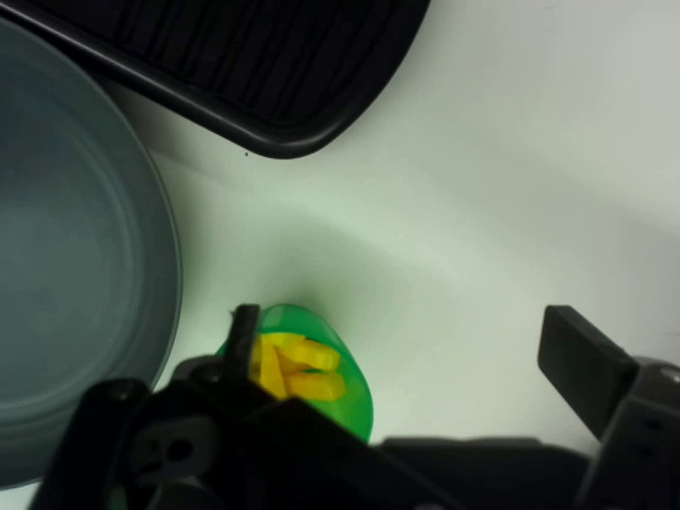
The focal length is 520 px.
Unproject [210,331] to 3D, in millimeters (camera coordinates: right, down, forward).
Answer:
(-74, 44, 293)

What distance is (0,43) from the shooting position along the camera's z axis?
23.0 centimetres

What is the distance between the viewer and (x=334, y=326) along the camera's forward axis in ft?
0.97

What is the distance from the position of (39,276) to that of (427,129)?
0.741ft

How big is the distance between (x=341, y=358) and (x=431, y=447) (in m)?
0.15

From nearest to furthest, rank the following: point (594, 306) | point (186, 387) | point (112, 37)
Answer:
point (186, 387)
point (112, 37)
point (594, 306)

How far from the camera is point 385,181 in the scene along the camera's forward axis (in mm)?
280

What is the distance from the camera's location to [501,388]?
1.019 feet

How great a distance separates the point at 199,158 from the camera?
27.1 cm

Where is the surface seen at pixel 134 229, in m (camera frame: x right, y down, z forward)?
(-0.110, -0.014, 0.270)

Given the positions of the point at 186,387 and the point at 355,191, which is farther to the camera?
the point at 355,191

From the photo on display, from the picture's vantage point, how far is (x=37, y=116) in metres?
0.26

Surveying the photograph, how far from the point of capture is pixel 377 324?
0.30m

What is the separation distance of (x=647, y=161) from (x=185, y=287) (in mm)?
255

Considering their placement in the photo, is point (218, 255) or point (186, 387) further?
point (218, 255)

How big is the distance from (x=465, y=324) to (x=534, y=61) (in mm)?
143

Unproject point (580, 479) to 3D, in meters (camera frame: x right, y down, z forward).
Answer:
(0.039, 0.036, 0.087)

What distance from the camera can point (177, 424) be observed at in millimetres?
110

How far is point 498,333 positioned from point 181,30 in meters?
0.24

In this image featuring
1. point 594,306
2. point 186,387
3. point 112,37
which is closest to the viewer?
point 186,387

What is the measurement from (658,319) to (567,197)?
8.9 centimetres

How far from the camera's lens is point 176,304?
26.0cm
